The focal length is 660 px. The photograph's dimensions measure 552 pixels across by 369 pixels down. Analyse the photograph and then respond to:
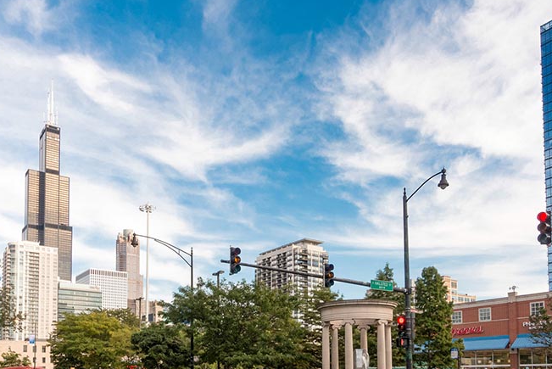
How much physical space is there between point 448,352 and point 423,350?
180cm

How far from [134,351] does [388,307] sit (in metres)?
26.9

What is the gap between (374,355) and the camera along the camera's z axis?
159 ft

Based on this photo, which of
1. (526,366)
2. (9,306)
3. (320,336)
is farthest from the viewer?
(526,366)

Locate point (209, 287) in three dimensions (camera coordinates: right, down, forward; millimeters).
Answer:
(-4615, 7161, 45725)

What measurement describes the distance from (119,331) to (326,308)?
35606mm

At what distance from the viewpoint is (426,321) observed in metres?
45.2

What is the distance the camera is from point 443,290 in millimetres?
46358

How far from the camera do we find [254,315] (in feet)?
146

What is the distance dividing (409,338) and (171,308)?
19975 millimetres

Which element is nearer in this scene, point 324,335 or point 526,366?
point 324,335

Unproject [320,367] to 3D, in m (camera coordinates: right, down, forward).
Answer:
(3.32, 13.82, 49.64)

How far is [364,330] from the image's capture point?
42.1 metres

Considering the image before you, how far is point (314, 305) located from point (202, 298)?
9133 millimetres

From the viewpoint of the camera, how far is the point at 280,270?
96.7ft

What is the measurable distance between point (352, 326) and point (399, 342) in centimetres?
1087

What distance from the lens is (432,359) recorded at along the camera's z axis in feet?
149

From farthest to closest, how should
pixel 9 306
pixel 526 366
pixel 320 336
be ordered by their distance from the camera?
pixel 526 366 → pixel 320 336 → pixel 9 306

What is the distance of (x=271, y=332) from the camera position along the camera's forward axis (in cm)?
4414

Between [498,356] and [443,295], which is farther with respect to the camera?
[498,356]

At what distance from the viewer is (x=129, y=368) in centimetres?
6148

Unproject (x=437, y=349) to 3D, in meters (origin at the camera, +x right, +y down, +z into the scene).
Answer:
(11.06, 11.31, 45.39)

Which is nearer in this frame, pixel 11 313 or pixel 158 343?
pixel 11 313
